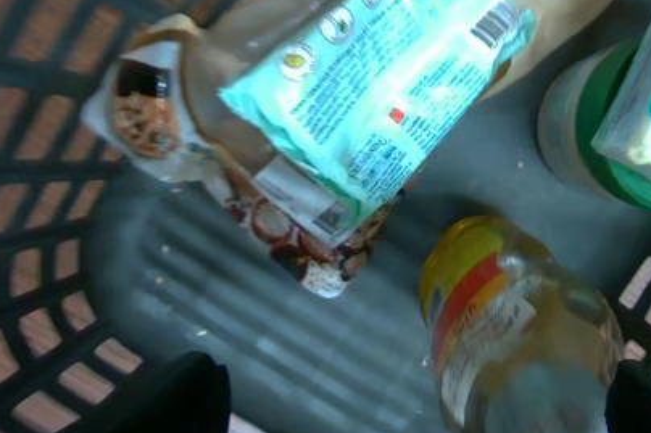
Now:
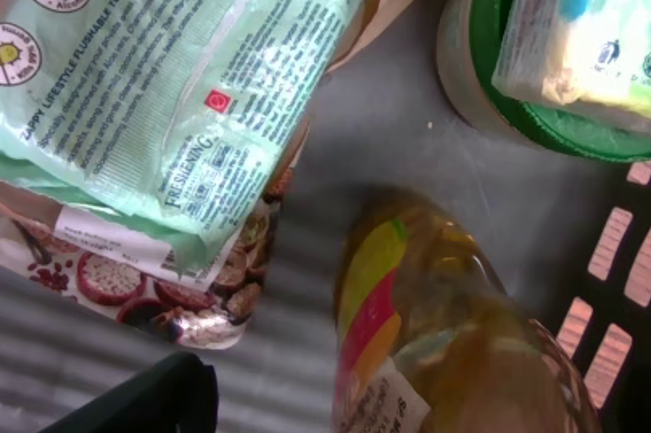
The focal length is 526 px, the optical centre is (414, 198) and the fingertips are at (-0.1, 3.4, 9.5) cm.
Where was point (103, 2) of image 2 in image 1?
[352, 40]
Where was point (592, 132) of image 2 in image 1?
[648, 188]
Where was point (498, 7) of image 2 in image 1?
[605, 97]
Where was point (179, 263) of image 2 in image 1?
[336, 219]
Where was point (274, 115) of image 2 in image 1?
[429, 132]
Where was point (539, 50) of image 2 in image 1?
[628, 129]
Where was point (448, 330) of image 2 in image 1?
[540, 278]
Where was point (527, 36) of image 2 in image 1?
[622, 119]
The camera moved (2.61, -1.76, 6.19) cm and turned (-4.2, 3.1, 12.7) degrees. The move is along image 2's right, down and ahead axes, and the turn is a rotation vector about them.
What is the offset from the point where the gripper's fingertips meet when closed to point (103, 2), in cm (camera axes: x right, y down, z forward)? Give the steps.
In image 1: (352, 40)
Lens distortion: small
With the camera's turn undone = (352, 40) rotated by (4.2, -3.1, -12.7) degrees = (282, 17)
Shift in x = 282 - 103 = 179 px
Pixels from centre = 282 - 414 = -132 px
Depth = (focal length · move right - pixels from centre · move ahead) / shift = (526 · 2.61 - (-132) · 6.19) / 179 = (1372.86 - (-817.08)) / 179 = 2189.94 / 179 = 12.2 cm
Right of the camera = (x - centre x) · depth / focal length = (103 - 414) · 12.2 / 526 = -7.2 cm
Down from the camera = (y - centre y) · depth / focal length = (2 - 198) · 12.2 / 526 = -4.5 cm
From the fingertips = (right, down, depth) - fingertips = (-7.2, -4.5, 12.2) - (-0.1, 3.4, 9.5) = (-7.1, -7.9, 2.7) cm
Between the fingers? no
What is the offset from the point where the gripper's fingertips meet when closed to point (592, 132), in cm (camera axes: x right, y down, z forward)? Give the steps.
In image 1: (648, 188)
Lens distortion: small
With the camera's turn undone = (648, 188) rotated by (4.2, -3.1, -12.7) degrees = (605, 103)
Shift in y = 103 - 132 = -29 px
Pixels from centre = 103 - 198 = -95 px
Depth = (focal length · move down - pixels from centre · move ahead) / shift = (526 · (-1.76) - (-95) · 6.19) / (-29) = (-925.76 - (-588.05)) / (-29) = -337.71 / (-29) = 11.6 cm
Right of the camera = (x - centre x) · depth / focal length = (592 - 414) · 11.6 / 526 = 3.9 cm
Down from the camera = (y - centre y) · depth / focal length = (132 - 198) · 11.6 / 526 = -1.5 cm
From the fingertips = (right, down, depth) - fingertips = (3.9, -1.5, 11.6) - (-0.1, 3.4, 9.5) = (4.0, -4.9, 2.1) cm
Between the fingers? no
